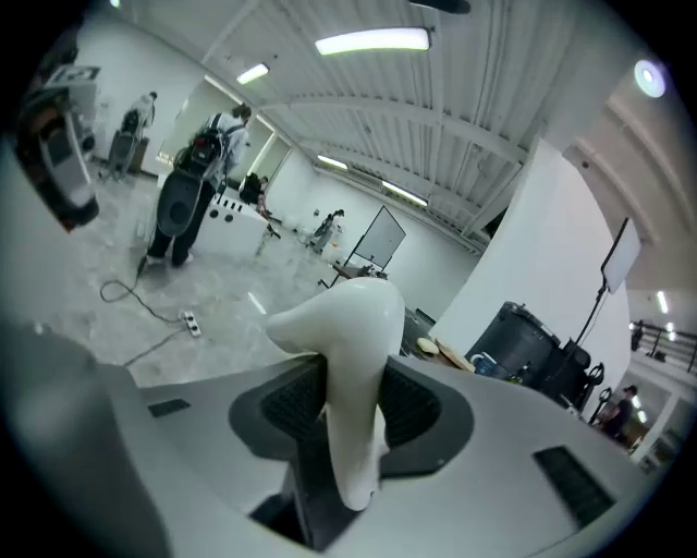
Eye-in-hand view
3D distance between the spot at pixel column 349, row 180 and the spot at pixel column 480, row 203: 3.75 m
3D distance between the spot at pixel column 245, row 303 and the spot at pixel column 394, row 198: 4.68 m
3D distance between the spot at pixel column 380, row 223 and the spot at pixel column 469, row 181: 1.78 m
